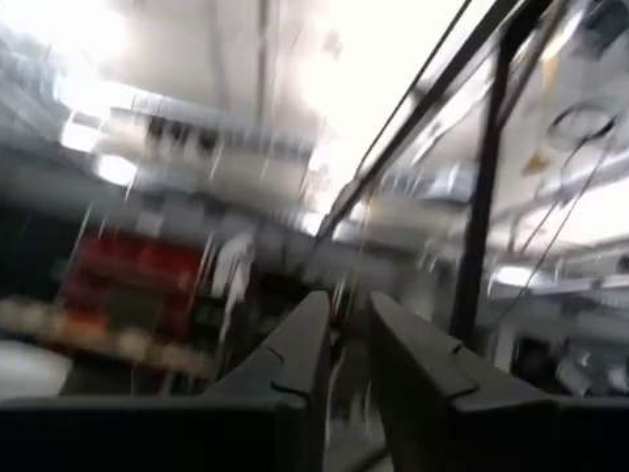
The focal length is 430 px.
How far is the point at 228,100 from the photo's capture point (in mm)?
3330

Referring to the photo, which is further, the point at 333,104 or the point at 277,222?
the point at 277,222

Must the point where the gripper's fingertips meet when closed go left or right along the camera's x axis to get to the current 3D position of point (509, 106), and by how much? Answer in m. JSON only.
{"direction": "right", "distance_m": 0.396}

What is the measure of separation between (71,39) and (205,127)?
1145 mm

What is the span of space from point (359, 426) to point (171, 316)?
1771 millimetres

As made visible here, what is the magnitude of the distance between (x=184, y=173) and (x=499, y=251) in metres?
3.33

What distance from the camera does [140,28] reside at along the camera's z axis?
2.83m

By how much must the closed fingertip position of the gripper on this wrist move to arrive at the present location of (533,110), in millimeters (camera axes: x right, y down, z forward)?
(1322, -779, 2461)

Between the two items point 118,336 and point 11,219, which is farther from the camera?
point 11,219

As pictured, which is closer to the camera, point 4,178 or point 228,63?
point 228,63

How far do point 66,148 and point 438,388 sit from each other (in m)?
4.85

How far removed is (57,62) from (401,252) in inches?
151.89

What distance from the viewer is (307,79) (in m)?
2.86

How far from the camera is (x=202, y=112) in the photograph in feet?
11.61

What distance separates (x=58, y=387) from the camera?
2146 mm

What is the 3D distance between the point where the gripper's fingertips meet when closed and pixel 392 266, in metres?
4.98

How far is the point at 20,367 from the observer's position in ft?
6.81

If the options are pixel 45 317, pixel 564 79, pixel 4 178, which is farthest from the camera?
pixel 4 178

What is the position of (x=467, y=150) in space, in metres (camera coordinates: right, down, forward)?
(1.203, -0.677, 3.349)

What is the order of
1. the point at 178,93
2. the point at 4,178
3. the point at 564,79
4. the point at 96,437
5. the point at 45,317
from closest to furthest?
the point at 96,437 → the point at 564,79 → the point at 45,317 → the point at 178,93 → the point at 4,178

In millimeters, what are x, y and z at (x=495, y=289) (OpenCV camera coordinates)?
(2098, 614, 4897)

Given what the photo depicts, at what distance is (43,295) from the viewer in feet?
11.53

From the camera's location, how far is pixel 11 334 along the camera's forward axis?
9.470ft

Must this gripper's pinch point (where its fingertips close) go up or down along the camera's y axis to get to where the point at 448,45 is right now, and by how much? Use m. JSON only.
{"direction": "up", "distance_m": 1.010}

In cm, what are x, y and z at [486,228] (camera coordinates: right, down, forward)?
(33.6, -1.4, 82.7)

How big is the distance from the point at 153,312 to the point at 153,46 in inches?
78.67

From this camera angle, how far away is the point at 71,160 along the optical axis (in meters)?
4.13
